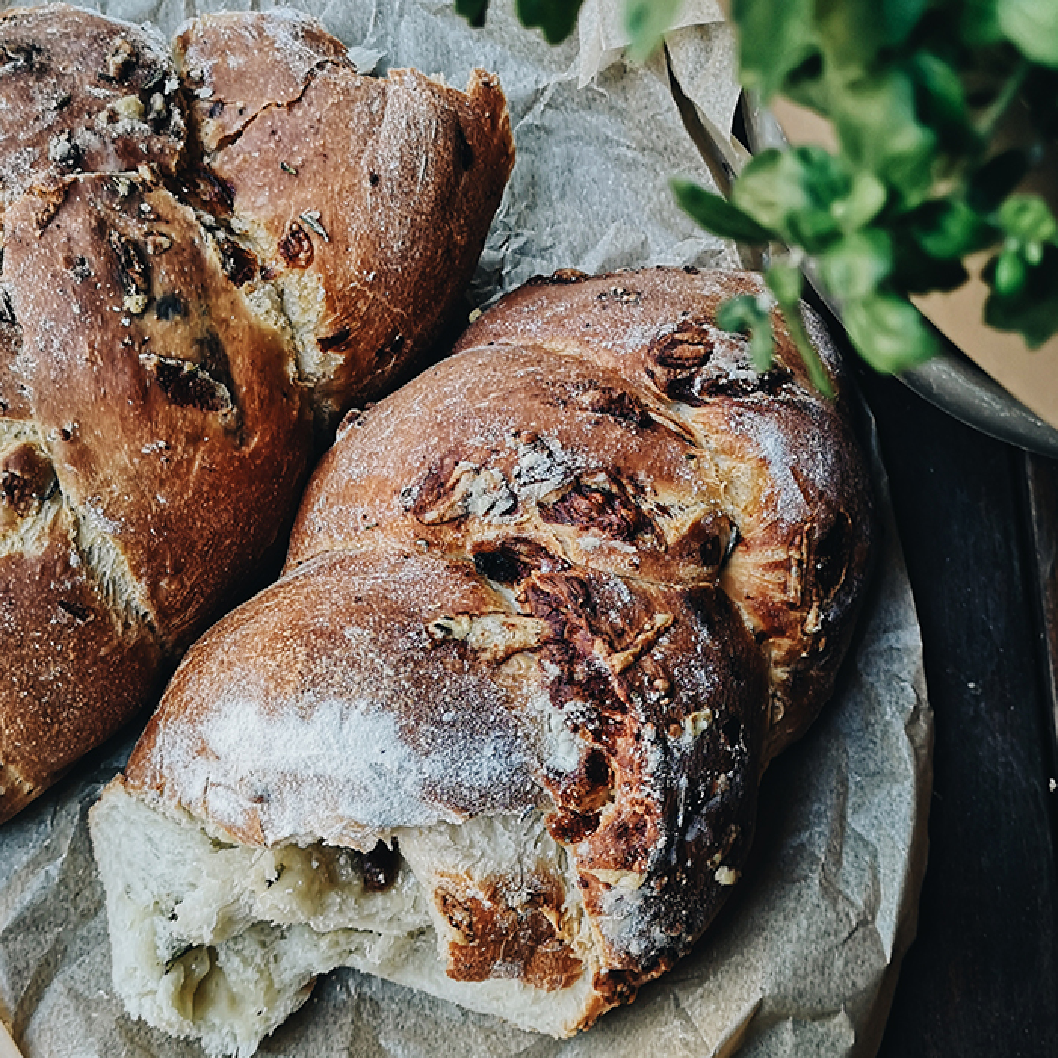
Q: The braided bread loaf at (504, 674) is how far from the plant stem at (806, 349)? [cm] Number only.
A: 19.7
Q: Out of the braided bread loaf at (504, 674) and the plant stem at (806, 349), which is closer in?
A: plant stem
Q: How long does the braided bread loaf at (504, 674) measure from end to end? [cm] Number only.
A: 26.5
